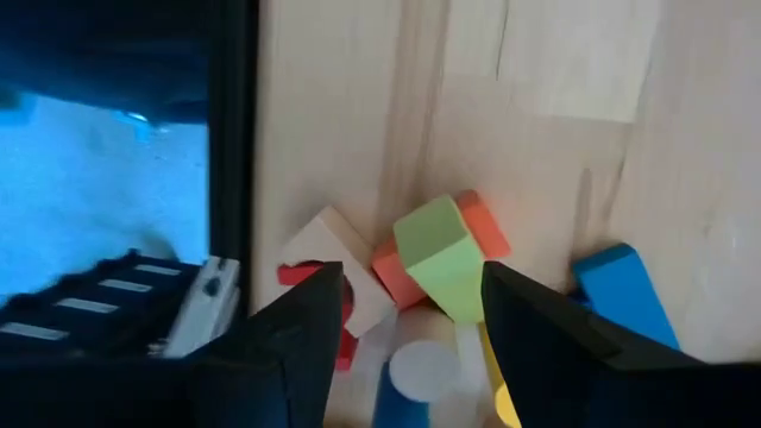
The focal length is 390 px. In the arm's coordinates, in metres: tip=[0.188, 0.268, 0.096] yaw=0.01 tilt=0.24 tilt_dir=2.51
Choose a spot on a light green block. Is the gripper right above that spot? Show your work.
Light green block: at (434, 255)
Spot straight below the gripper: (433, 220)
Error right in the image ≈ 0.002 m
Error up in the image ≈ -0.012 m
Image right, in the arm's axes = (cos(yaw), sin(yaw)) = (cos(0.01), sin(0.01)) = (1.000, 0.010)
Image up, in the arm's axes = (-sin(yaw), cos(yaw)) = (-0.010, 1.000)
Move = error right · image right + error up · image up = 0.002 · (1.000, 0.010) + (-0.012) · (-0.010, 1.000) = (0.002, -0.012) m
Goal = tip + move = (0.188, 0.268) + (0.002, -0.012) = (0.190, 0.256) m
Distance to move = √(0.002² + (-0.012)²) = 0.012 m
Lined up (within 0.02 m)? 0.012 < 0.02, so yes
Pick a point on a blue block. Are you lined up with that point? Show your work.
Blue block: at (624, 291)
Spot straight below the gripper: (433, 220)
Error right in the image ≈ 0.097 m
Error up in the image ≈ -0.039 m
Image right, in the arm's axes = (cos(yaw), sin(yaw)) = (cos(0.01), sin(0.01)) = (1.000, 0.010)
Image up, in the arm's axes = (-sin(yaw), cos(yaw)) = (-0.010, 1.000)
Move = error right · image right + error up · image up = 0.097 · (1.000, 0.010) + (-0.039) · (-0.010, 1.000) = (0.097, -0.038) m
Goal = tip + move = (0.188, 0.268) + (0.097, -0.038) = (0.285, 0.230) m
Distance to move = √(0.097² + (-0.038)²) = 0.104 m
Lined up (within 0.02 m)? 0.104 ≥ 0.02, so no
